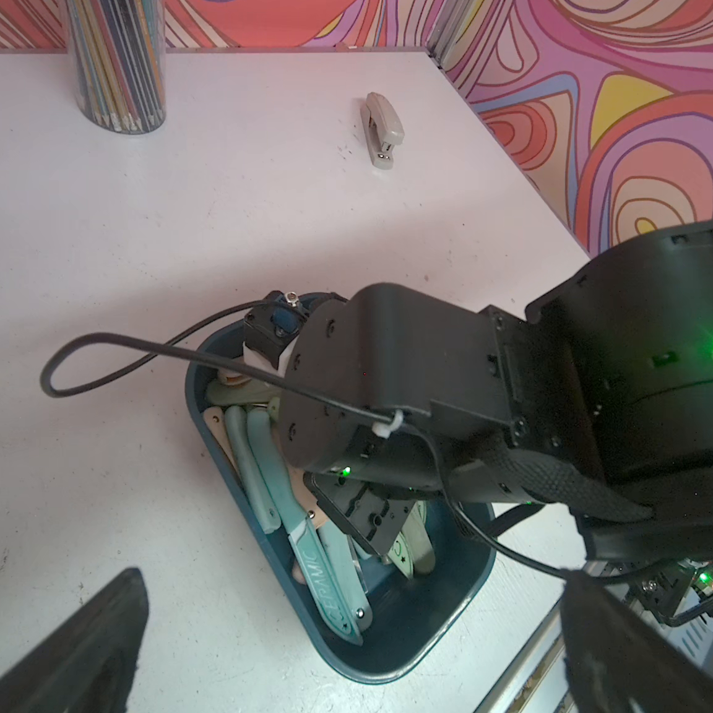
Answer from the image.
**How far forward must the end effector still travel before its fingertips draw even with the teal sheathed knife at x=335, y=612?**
Around 124 mm.

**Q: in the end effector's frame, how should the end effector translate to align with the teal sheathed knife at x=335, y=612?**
Left 8 mm, down 196 mm.

